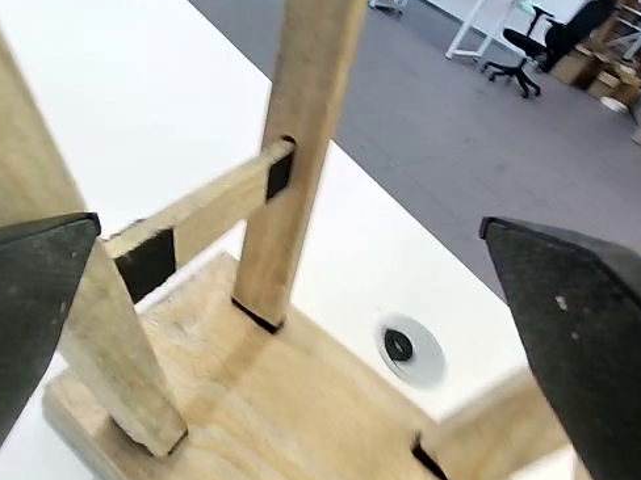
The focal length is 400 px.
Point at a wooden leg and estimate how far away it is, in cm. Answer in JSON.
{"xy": [304, 85], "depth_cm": 16.9}
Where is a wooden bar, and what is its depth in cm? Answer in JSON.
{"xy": [155, 245], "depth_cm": 12.7}
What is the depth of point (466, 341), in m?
0.333
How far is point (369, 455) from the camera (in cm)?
21.7
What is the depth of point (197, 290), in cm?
26.5
